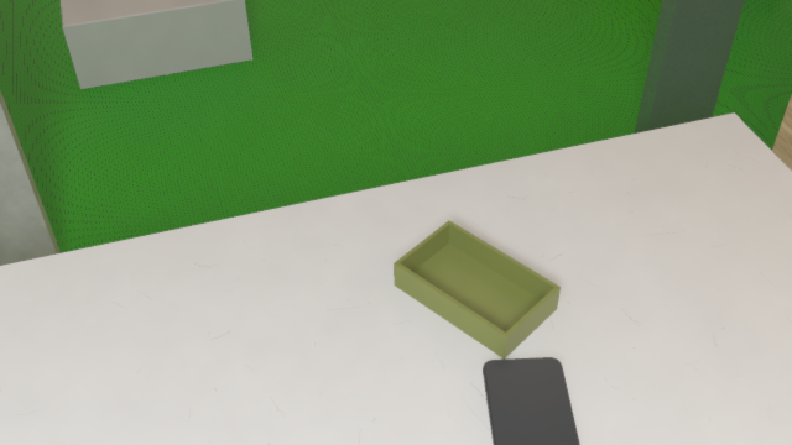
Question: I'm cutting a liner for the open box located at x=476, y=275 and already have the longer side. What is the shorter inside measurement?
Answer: approximately 77 mm

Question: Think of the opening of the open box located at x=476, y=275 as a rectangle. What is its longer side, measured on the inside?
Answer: approximately 133 mm

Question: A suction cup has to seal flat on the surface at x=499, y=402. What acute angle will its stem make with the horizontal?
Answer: approximately 90 deg

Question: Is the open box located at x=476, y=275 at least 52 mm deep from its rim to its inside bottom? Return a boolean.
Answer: false

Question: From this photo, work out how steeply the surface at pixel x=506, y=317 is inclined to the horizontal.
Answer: approximately 0 deg

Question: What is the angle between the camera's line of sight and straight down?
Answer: approximately 47 deg

